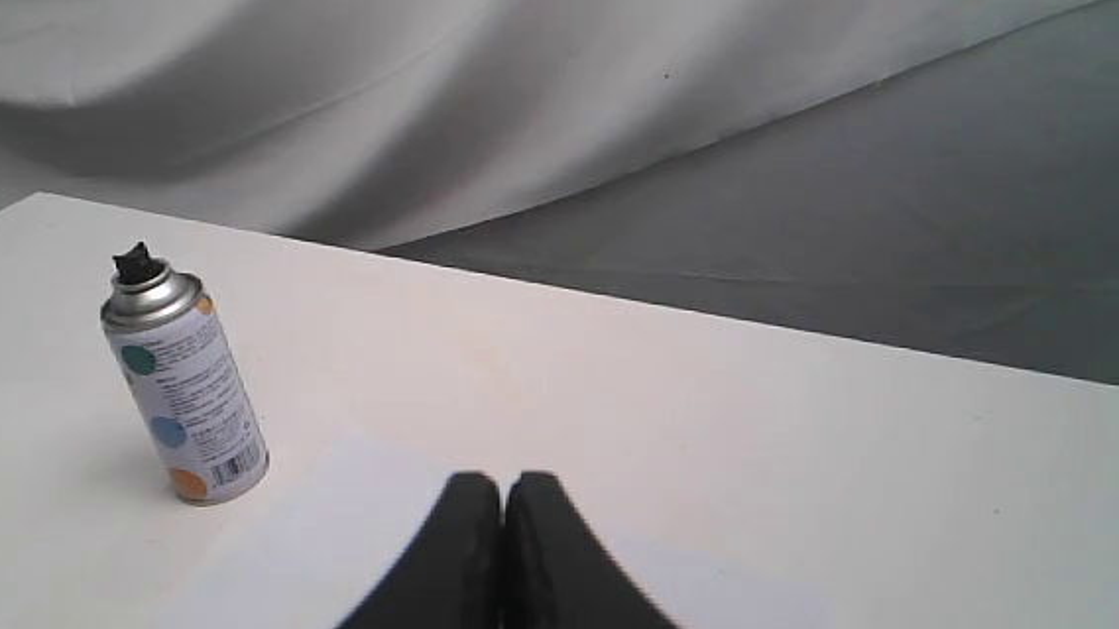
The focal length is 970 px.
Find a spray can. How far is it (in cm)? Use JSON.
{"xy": [160, 317], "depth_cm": 51.3}
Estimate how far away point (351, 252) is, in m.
0.83
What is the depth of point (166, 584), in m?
0.53
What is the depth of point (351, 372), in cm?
67.7
